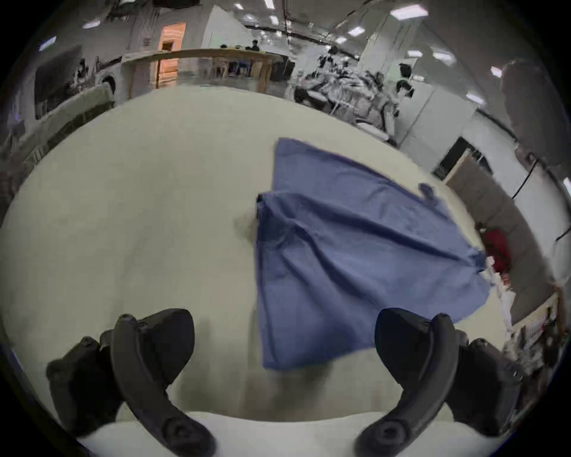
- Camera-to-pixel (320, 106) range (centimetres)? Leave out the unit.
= 283
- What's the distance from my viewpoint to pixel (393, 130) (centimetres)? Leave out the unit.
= 187
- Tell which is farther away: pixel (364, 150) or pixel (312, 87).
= pixel (312, 87)
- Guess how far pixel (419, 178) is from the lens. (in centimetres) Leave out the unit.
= 52
